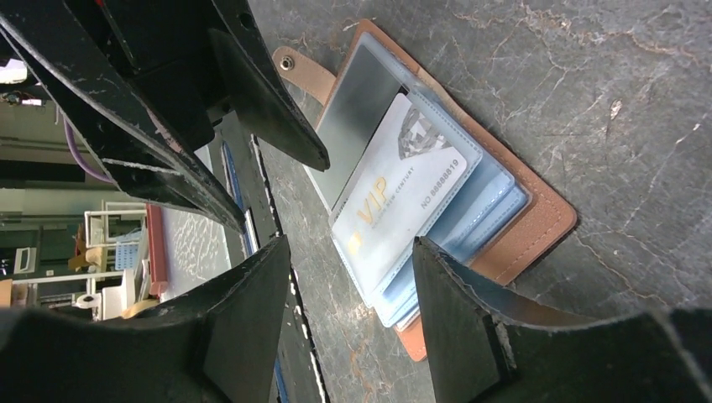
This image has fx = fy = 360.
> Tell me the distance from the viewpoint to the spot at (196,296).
~85 millimetres.
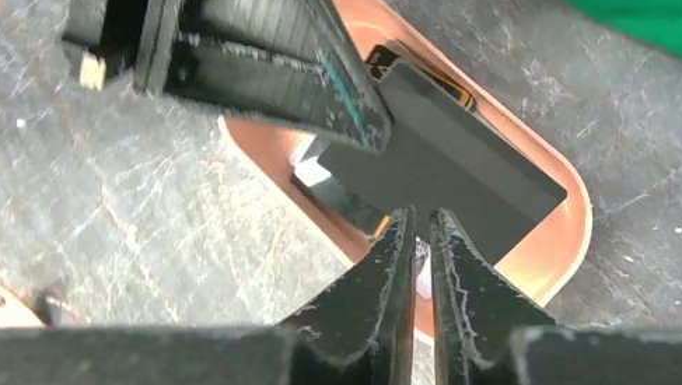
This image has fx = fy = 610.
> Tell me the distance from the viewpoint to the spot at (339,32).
~203 millimetres.
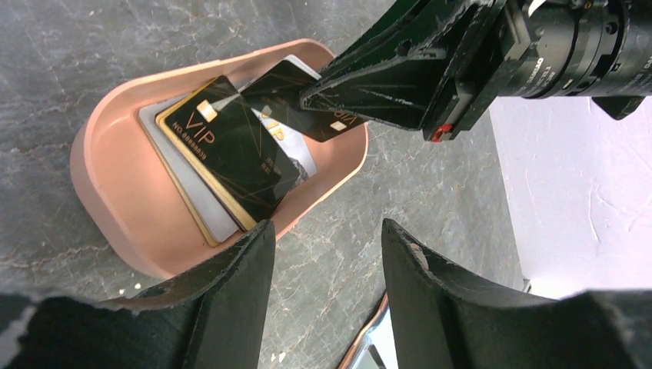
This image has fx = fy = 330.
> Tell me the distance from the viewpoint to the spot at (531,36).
~129 millimetres.
